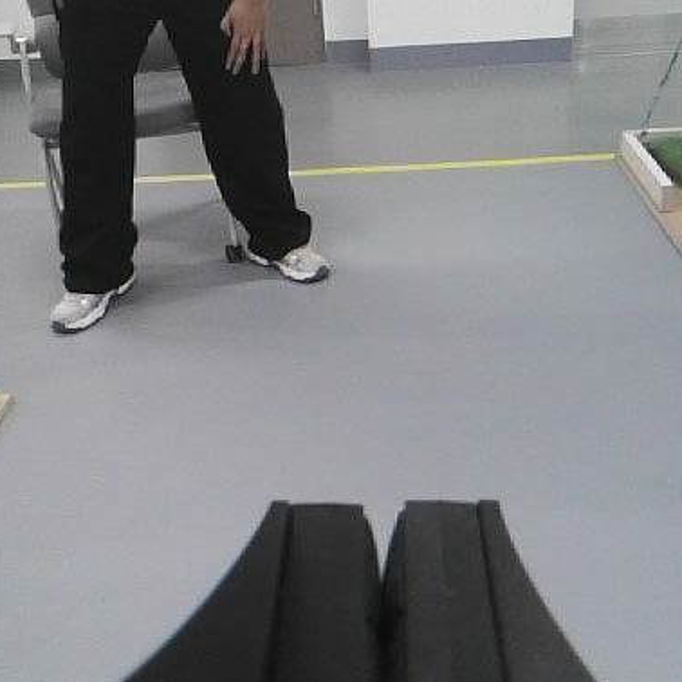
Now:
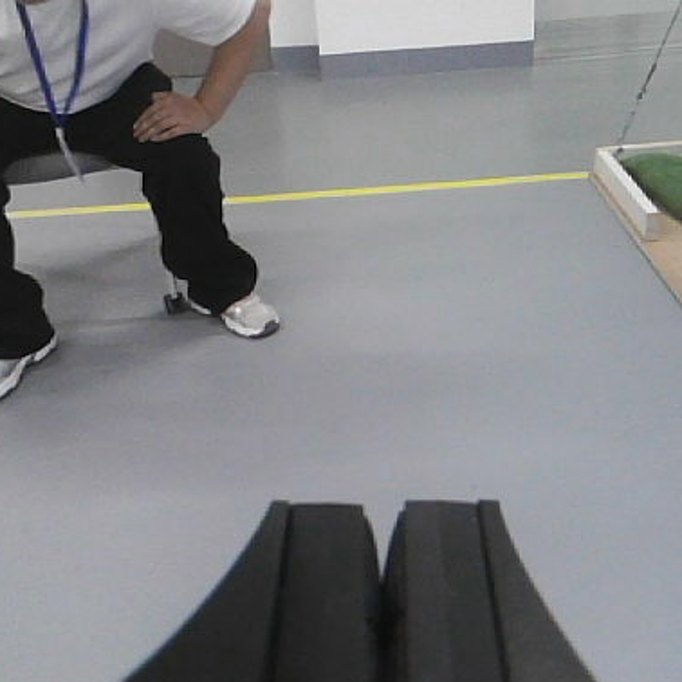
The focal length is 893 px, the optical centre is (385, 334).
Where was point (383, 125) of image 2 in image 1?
[427, 111]
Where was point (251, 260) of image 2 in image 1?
[307, 216]
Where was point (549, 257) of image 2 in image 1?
[572, 223]
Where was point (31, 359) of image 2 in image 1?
[115, 293]
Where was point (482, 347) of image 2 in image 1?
[506, 295]
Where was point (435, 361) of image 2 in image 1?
[464, 305]
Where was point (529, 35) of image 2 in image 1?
[568, 32]
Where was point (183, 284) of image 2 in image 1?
[244, 235]
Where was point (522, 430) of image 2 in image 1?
[536, 359]
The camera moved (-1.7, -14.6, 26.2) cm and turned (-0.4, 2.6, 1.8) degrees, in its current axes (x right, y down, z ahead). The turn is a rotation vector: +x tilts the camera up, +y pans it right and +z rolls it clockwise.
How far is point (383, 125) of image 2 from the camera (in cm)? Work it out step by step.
Match in image 1: (427, 111)
Lens distortion: small
With the camera's turn undone = (427, 111) rotated by (0.4, -2.6, -1.8) degrees = (379, 104)
Parallax in y = 104 - 125 = -21 px
Pixels from centre = 104 - 334 = -230 px
Depth = (focal length · move down - pixels from centre · move ahead) / parallax = (893 · (-14.6) - (-230) · 26.2) / (-21) = (-13037.8 - (-6026)) / (-21) = -7011.8 / (-21) = 333.9 cm
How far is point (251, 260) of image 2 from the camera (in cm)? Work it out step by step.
Match in image 1: (307, 216)
Lens distortion: small
With the camera's turn undone = (307, 216) rotated by (0.4, -2.6, -1.8) degrees = (262, 212)
Parallax in y = 212 - 260 = -48 px
Pixels from centre = 212 - 334 = -122 px
Depth = (focal length · move down - pixels from centre · move ahead) / parallax = (893 · (-14.6) - (-122) · 26.2) / (-48) = (-13037.8 - (-3196.4)) / (-48) = -9841.4 / (-48) = 205.0 cm
